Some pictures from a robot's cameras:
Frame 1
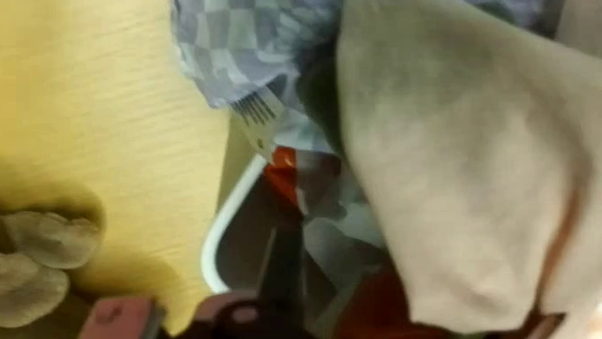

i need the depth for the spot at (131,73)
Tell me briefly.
It's about 39.1 cm away.
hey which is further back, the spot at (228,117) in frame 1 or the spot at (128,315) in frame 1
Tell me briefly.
The spot at (228,117) in frame 1, I'd say.
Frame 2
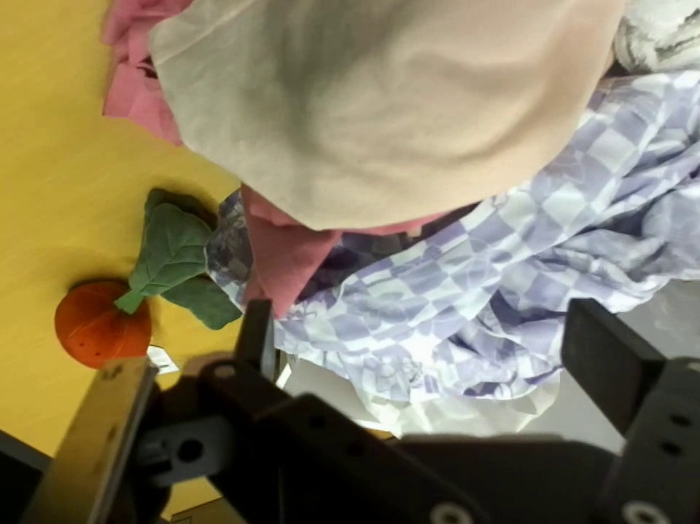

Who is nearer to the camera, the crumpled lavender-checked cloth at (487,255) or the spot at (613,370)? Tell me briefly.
It looks like the spot at (613,370) is nearer.
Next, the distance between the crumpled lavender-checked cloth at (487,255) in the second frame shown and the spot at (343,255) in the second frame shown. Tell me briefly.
Looks like 6.4 cm.
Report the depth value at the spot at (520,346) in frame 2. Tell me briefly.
About 28.1 cm.
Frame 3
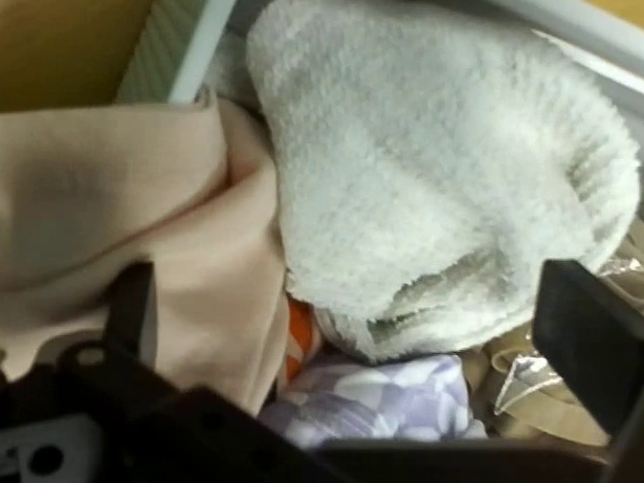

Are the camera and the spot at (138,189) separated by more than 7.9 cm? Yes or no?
Yes
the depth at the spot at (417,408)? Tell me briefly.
Maybe 24.2 cm.
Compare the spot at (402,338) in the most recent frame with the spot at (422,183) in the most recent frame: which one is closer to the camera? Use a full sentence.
The spot at (422,183) in the most recent frame is nearer.
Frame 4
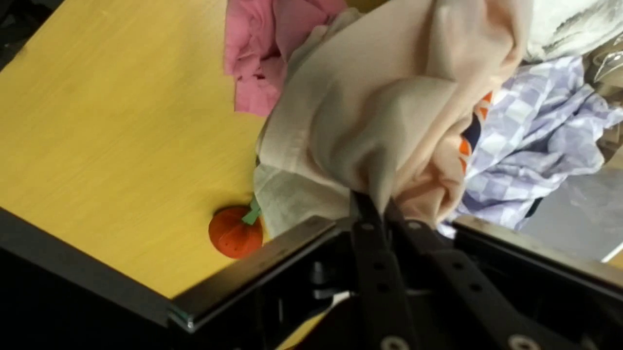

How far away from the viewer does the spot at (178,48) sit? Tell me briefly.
Roughly 39.5 cm from the viewpoint.
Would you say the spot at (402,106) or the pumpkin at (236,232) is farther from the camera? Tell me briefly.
The pumpkin at (236,232) lies farther out.
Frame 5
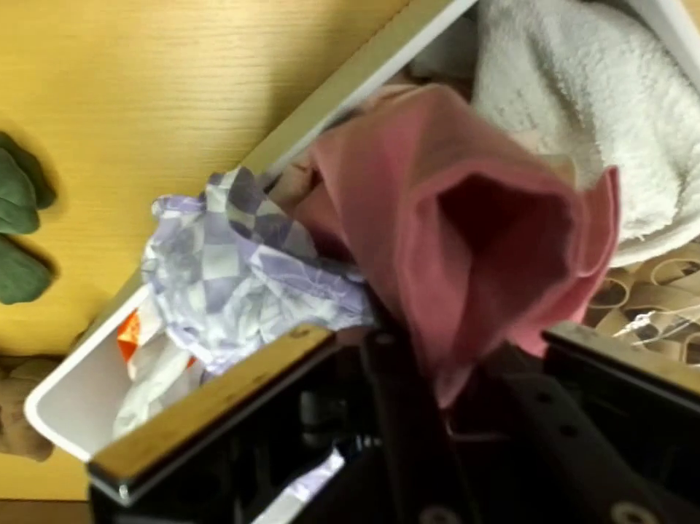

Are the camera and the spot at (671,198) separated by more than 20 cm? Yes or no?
Yes
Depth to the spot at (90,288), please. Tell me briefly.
46.2 cm.
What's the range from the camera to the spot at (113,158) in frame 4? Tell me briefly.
Its depth is about 48.4 cm.
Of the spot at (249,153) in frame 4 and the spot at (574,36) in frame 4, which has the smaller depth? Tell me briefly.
It's the spot at (574,36) in frame 4.
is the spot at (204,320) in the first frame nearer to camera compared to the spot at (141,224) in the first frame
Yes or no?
Yes
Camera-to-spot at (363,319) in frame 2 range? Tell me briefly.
About 24.3 cm.
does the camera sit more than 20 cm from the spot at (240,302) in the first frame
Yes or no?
No
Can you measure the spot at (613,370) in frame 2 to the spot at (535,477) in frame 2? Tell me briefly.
The distance is about 6.3 cm.
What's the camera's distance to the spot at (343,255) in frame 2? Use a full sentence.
The camera is 24.7 cm from the spot at (343,255) in frame 2.
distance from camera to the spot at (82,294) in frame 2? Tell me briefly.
44.7 cm from the camera.
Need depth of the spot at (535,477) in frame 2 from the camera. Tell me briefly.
Roughly 8.6 cm.
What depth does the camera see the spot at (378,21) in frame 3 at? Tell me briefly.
Roughly 18.6 cm from the viewpoint.
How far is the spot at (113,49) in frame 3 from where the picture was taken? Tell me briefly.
It's roughly 29.2 cm from the lens.
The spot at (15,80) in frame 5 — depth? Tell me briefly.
Close to 36.7 cm.
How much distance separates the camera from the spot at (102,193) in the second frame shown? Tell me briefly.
Its depth is about 41.1 cm.
